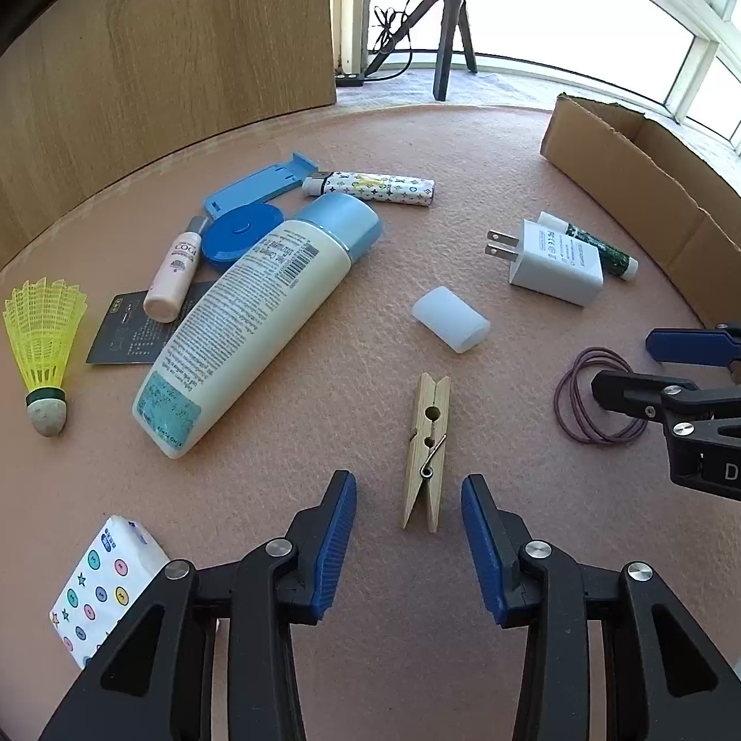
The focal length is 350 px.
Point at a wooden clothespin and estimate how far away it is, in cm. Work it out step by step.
Location: (430, 418)
Opposite edges: (408, 450), (444, 454)
Size in the image = √((444 - 408)² + (454 - 450)²) = 36 px
Physical size ≈ 1.3 cm
Distance = focal length × physical size / size in the image = 350 × 1.3 / 36 = 12.6 cm
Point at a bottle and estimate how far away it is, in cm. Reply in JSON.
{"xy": [275, 286], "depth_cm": 13.1}
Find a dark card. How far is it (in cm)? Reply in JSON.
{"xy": [129, 336], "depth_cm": 14.4}
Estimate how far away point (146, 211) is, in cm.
19.0
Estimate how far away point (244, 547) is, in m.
0.114
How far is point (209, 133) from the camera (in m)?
0.236
